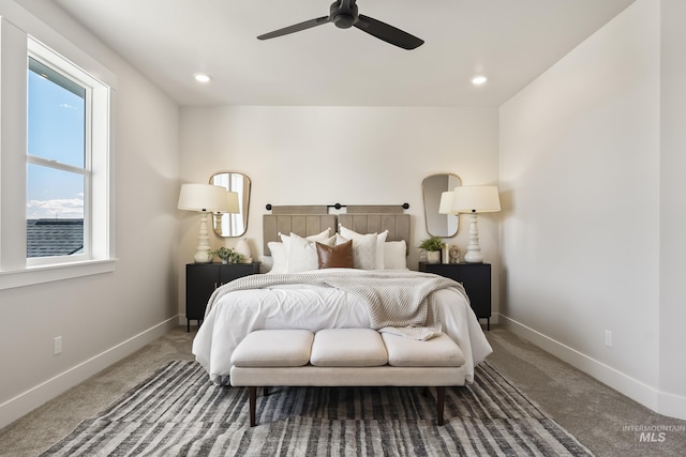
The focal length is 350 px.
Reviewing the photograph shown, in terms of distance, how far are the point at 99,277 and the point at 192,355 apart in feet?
3.43

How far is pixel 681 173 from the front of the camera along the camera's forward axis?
215cm

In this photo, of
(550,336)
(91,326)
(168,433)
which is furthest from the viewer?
(550,336)

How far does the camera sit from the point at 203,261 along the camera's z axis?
4.06m

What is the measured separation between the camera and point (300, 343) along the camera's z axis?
2096 mm

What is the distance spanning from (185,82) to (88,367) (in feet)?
9.25

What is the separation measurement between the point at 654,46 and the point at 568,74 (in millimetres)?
871

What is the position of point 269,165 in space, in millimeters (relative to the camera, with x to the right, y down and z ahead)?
(-928, -799, 4453)

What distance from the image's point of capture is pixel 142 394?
2432 mm

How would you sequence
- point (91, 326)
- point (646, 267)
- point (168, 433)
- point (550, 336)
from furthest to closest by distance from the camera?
point (550, 336), point (91, 326), point (646, 267), point (168, 433)

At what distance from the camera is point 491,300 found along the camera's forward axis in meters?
4.30

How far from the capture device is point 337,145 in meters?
4.45

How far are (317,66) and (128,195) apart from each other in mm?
2163

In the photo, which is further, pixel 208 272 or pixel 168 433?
pixel 208 272

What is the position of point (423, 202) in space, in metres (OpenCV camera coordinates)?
(1.03, -0.33, 4.50)

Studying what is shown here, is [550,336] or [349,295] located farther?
[550,336]

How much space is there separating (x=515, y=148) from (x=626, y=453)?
10.4 feet

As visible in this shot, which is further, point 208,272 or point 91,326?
point 208,272

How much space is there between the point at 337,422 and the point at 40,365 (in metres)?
1.98

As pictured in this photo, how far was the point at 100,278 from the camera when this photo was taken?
2.90 metres

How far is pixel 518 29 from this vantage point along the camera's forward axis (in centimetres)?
273

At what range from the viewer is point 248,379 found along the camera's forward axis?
1970 millimetres

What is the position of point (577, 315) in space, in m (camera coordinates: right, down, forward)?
(2.00, 0.74, 3.01)
